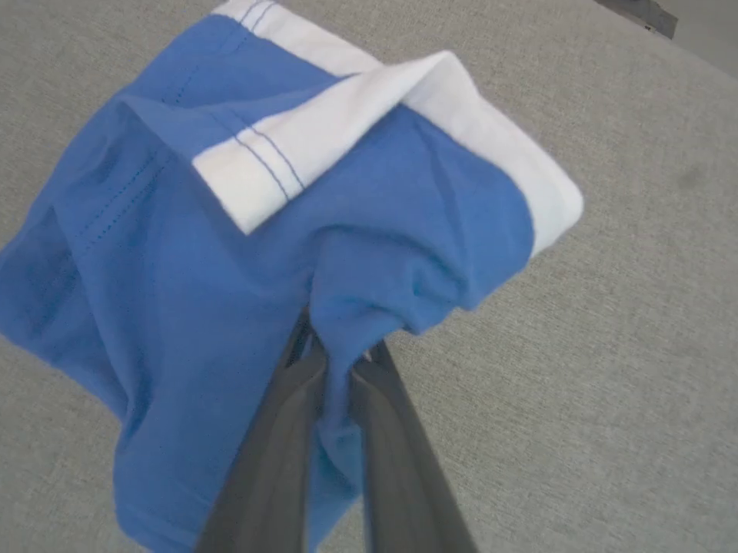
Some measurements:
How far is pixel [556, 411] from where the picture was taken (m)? Roughly 0.179 m from the viewpoint.
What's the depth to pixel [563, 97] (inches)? It's roughly 8.2 in from the lens.
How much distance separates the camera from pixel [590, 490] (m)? Somewhere near 0.178 m.
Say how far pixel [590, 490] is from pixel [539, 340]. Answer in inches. Roughly 2.7 in.
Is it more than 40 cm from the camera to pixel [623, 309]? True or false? False.
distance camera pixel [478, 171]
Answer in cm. Somewhere near 10.8 cm.
